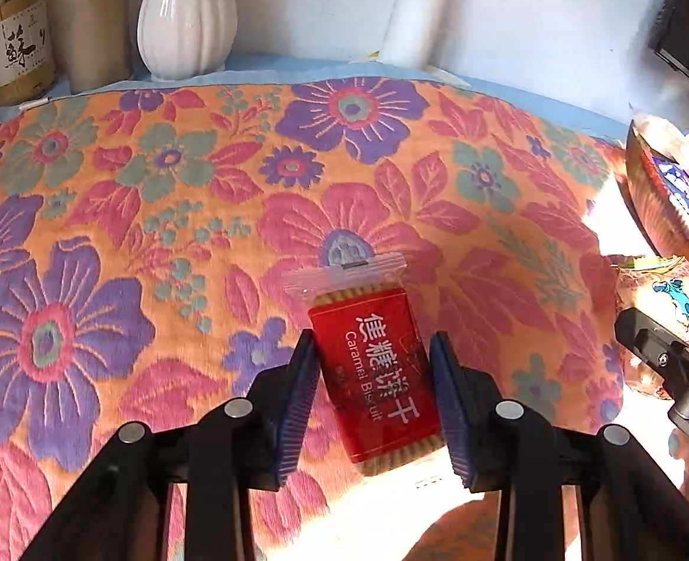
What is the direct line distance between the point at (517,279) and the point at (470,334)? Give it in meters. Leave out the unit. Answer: 0.055
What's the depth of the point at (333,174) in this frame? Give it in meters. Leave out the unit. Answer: 0.226
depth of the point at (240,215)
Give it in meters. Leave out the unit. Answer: 0.196
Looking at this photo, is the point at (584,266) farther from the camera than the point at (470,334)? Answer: yes
